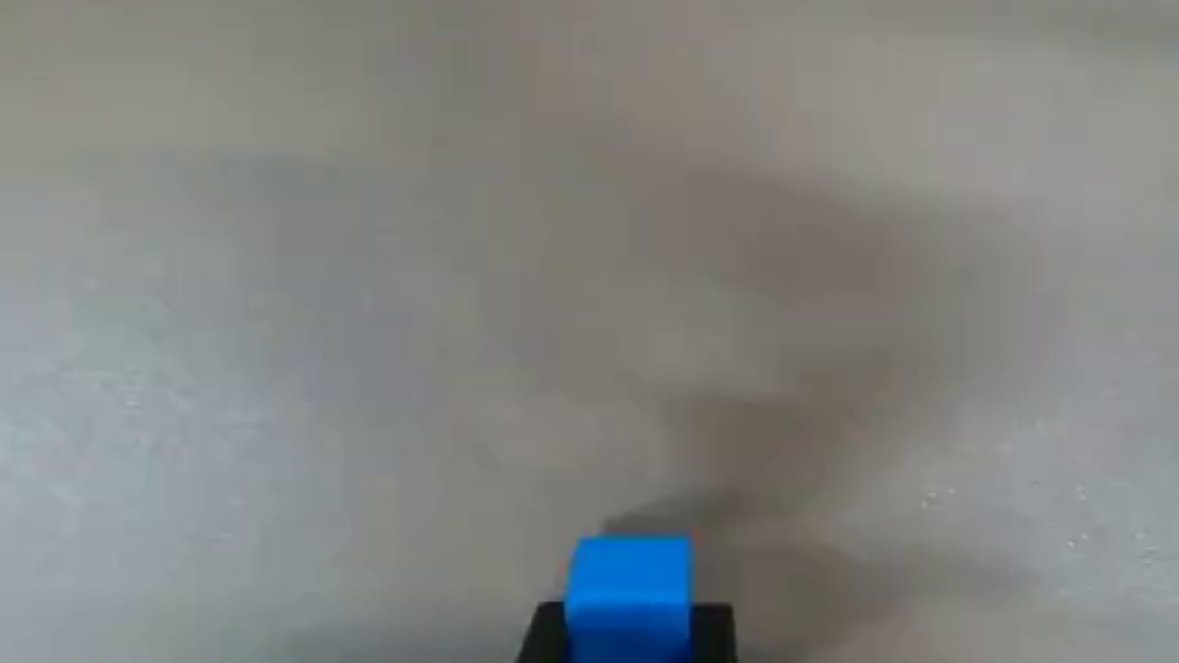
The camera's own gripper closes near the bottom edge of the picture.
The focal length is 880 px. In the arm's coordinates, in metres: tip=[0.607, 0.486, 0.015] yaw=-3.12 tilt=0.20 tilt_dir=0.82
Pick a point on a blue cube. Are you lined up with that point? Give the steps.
Blue cube: at (630, 607)
Where the gripper would land: (640, 641)
Gap right in the image ≈ 0.001 m
Gap up in the image ≈ 0.017 m
Image right, in the arm's axes = (cos(yaw), sin(yaw)) = (cos(-3.12), sin(-3.12)) = (-1.000, -0.022)
Image up, in the arm's axes = (-sin(yaw), cos(yaw)) = (0.022, -1.000)
Move = gap right * image right + gap up * image up = 0.001 * (-1.000, -0.022) + 0.017 * (0.022, -1.000) = (-0.001, -0.017) m
Target = tip + move = (0.607, 0.486) + (-0.001, -0.017) = (0.606, 0.469) m
Length of the move = sqrt((-0.001)^2 + (-0.017)^2) = 0.017 m
Lined up (within 0.02 m)? 0.017 < 0.02, so yes
